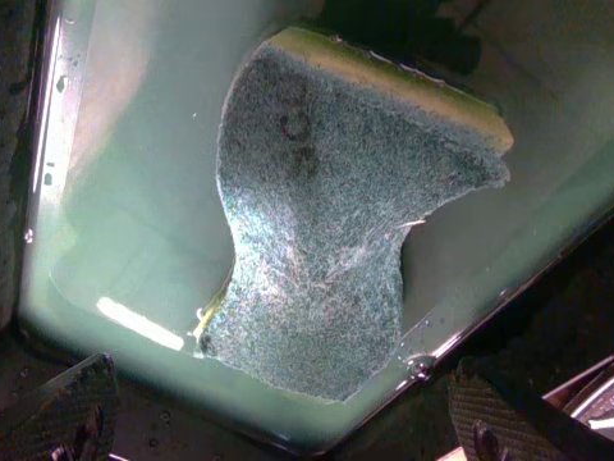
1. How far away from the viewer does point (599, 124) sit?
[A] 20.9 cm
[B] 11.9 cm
B
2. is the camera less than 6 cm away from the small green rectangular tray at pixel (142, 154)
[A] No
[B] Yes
A
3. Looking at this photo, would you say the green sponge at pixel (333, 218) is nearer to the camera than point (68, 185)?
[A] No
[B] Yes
B
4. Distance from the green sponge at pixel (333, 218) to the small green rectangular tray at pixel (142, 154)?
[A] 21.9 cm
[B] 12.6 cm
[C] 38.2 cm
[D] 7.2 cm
D
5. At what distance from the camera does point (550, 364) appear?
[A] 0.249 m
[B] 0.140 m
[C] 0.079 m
B
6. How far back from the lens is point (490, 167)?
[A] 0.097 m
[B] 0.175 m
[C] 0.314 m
A
